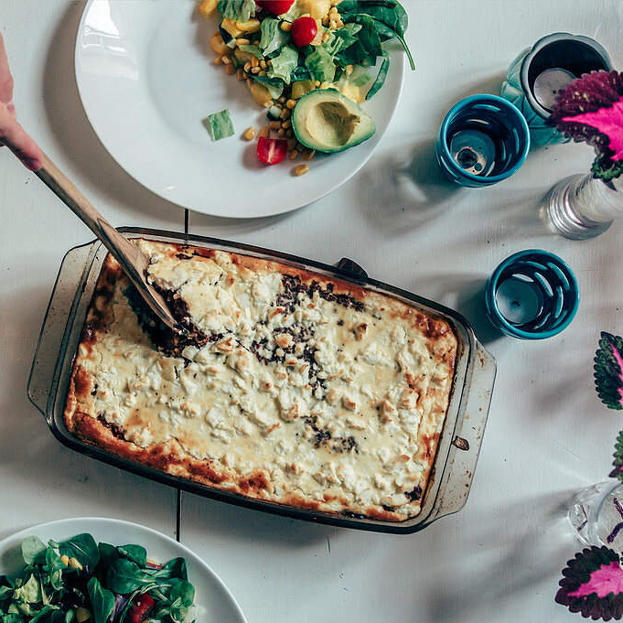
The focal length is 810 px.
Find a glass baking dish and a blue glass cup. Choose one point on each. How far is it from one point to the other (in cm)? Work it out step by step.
Glass baking dish: at (451, 433), depth ≈ 63.9 cm
Blue glass cup: at (481, 141), depth ≈ 69.2 cm
Gap across the image ≈ 24.4 cm
Depth gap = 69.2 - 63.9 = 5.3 cm
Distance = √(gap across the image² + depth gap²) = √(24.4² + 5.3²) = 25.0 cm
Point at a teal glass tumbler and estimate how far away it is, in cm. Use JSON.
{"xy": [550, 79], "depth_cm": 67.0}
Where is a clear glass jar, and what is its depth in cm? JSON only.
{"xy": [586, 205], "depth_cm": 67.4}
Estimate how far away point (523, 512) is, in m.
0.69
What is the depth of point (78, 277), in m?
0.66
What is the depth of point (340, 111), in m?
0.66
